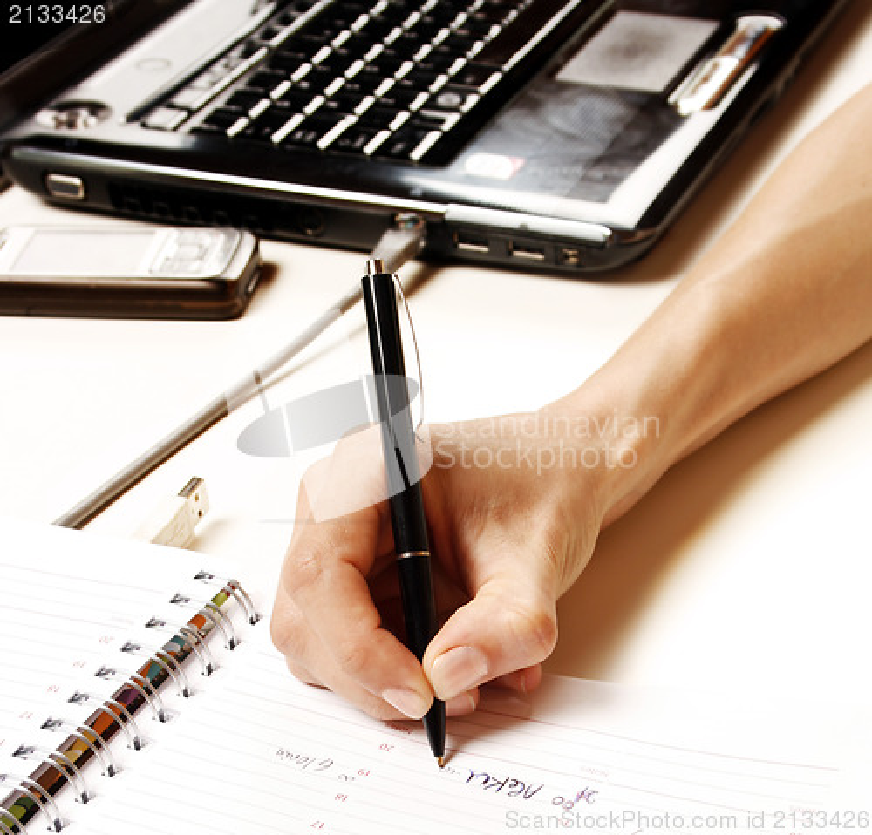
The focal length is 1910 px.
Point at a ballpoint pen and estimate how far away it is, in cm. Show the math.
Location: (401, 478)
Endpoints: (374, 258), (440, 764)
Size in the image = sqrt((440 - 374)^2 + (764 - 258)^2) = 510 px
Real size ≈ 12.6 cm
Distance from the camera = focal length * real size / size in the image = 1910 * 12.6 / 510 = 47.2 cm
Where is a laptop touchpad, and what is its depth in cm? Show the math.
Location: (639, 51)
Endpoints: (557, 75), (715, 28)
Size in the image = sqrt((715 - 557)^2 + (75 - 28)^2) = 165 px
Real size ≈ 6.2 cm
Distance from the camera = focal length * real size / size in the image = 1910 * 6.2 / 165 = 71.8 cm
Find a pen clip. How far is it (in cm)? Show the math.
Location: (414, 346)
Endpoints: (395, 272), (415, 433)
Size in the image = sqrt((415 - 395)^2 + (433 - 272)^2) = 162 px
Real size ≈ 4.1 cm
Distance from the camera = focal length * real size / size in the image = 1910 * 4.1 / 162 = 48.3 cm
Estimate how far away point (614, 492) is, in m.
0.523
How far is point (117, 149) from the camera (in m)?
0.675
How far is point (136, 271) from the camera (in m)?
0.629
